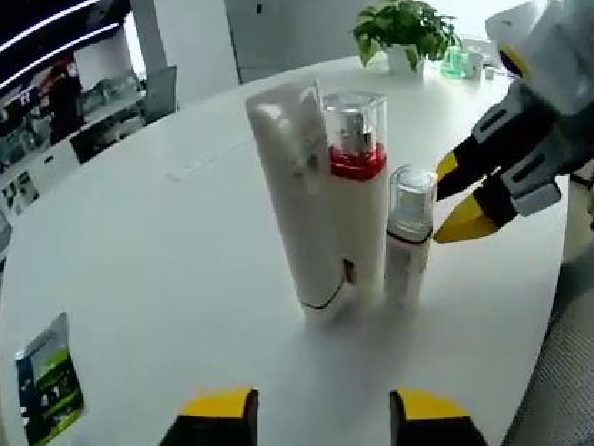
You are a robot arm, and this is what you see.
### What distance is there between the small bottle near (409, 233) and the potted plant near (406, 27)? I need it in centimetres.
I get 98.7 centimetres.

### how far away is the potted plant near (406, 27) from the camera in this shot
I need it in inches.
Depth: 30.7 inches.

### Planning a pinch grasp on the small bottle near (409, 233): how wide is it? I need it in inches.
It's about 1.2 inches across.

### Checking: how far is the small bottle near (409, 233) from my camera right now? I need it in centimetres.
I'd say 19.3 centimetres.

